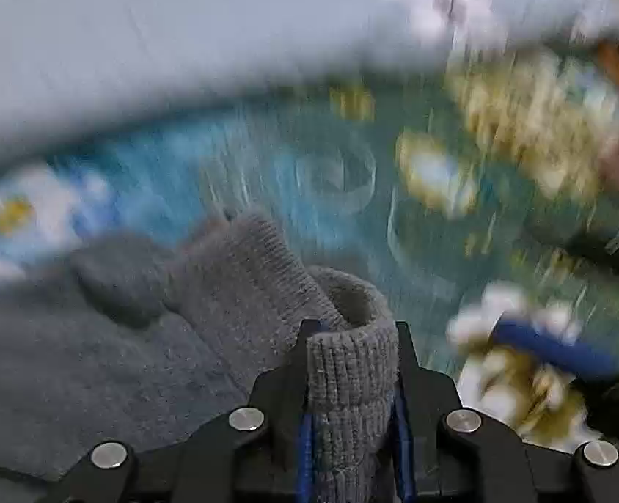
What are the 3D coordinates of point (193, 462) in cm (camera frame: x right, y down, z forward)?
(-2.0, 3.5, 6.9)

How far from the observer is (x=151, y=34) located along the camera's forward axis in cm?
30.0

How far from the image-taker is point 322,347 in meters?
0.09

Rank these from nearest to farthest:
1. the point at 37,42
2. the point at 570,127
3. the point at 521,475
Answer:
the point at 521,475 → the point at 37,42 → the point at 570,127

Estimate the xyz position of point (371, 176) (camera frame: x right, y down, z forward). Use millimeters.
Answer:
(49, -60, 355)

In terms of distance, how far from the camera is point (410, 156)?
1.244 ft

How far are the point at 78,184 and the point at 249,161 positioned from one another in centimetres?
12.5

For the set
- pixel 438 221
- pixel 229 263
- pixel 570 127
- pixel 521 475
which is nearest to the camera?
pixel 521 475

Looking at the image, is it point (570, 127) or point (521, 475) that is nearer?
point (521, 475)

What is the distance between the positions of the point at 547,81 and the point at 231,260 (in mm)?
586

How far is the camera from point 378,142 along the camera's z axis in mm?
372

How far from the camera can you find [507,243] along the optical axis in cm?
36.9

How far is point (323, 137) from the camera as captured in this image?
0.35 meters

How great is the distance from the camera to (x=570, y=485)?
0.196 ft

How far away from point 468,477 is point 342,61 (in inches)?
14.72

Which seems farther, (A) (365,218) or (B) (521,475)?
(A) (365,218)

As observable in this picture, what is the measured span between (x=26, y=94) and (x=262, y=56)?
185 millimetres

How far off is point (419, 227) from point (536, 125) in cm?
26.0

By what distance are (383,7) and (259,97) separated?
0.17 meters

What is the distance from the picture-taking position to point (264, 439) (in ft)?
0.25

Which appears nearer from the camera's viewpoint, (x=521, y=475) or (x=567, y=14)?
(x=521, y=475)

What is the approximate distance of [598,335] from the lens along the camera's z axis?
0.34 meters

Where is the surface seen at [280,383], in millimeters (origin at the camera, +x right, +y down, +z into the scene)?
(-6, 28, 93)
